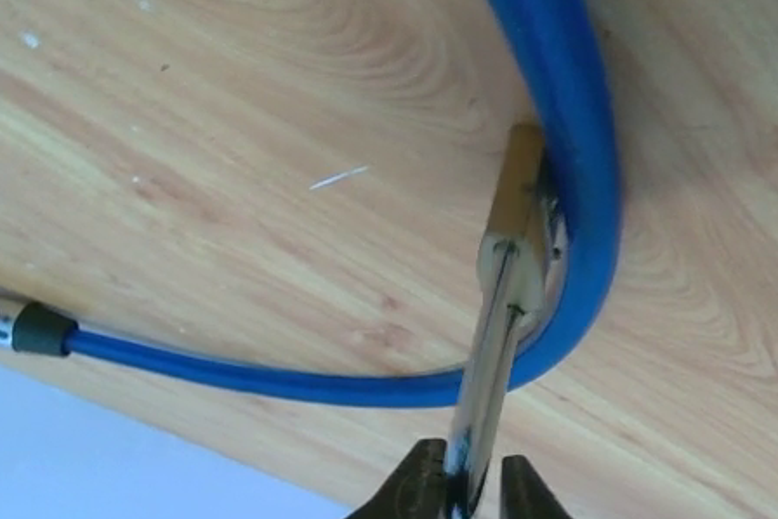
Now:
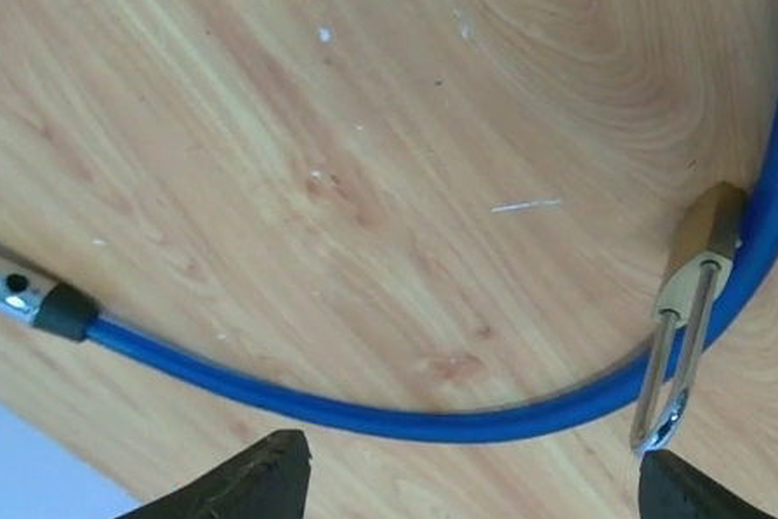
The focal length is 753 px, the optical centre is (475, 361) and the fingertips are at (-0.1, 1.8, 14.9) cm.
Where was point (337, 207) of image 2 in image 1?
[179, 207]
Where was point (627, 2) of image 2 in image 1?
out of view
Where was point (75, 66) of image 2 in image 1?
out of view
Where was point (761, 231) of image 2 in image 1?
[579, 178]
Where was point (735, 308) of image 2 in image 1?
[607, 256]
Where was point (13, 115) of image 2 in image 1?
out of view
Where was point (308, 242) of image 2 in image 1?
[181, 242]
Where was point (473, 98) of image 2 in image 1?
[206, 75]
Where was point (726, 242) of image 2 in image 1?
[534, 202]
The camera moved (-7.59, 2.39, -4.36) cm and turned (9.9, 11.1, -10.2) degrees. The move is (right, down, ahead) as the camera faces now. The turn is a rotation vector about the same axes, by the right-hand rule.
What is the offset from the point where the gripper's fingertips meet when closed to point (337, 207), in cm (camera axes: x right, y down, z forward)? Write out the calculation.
Match in image 1: (179, 207)
Lens distortion: small
Corrected for the turn = (179, 207) rotated by (-9.9, -11.1, 10.2) degrees = (30, 264)
Shift in x = 30 - 337 = -307 px
Pixels from centre = 30 - 475 = -445 px
Depth = (focal length * move right - pixels from centre * move ahead) / shift = (753 * (-7.59) - (-445) * (-4.36)) / (-307) = (-5715.27 - 1940.2) / (-307) = -7655.47 / (-307) = 24.9 cm
Right of the camera = (x - centre x) * depth / focal length = (337 - 475) * 24.9 / 753 = -4.6 cm
Down from the camera = (y - centre y) * depth / focal length = (207 - 361) * 24.9 / 753 = -5.1 cm
Offset = (right, down, depth) - fingertips = (-4.6, -5.1, 24.9) - (-0.1, 1.8, 14.9) = (-4.5, -6.9, 10.0) cm
If I closed now, would that point be between the fingertips? no
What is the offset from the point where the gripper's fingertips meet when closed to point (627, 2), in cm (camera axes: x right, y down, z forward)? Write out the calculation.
Match in image 1: out of view, so can't triangulate
Depth by eye ≈ 16.1 cm
Right of the camera = (x - centre x) * depth / focal length = (627 - 475) * 16.1 / 753 = 3.2 cm
Down from the camera = (y - centre y) * depth / focal length = (2 - 361) * 16.1 / 753 = -7.7 cm
Offset = (right, down, depth) - fingertips = (3.2, -7.7, 16.1) - (-0.1, 1.8, 14.9) = (3.3, -9.5, 1.2) cm
If I closed now, would that point be between the fingertips? no
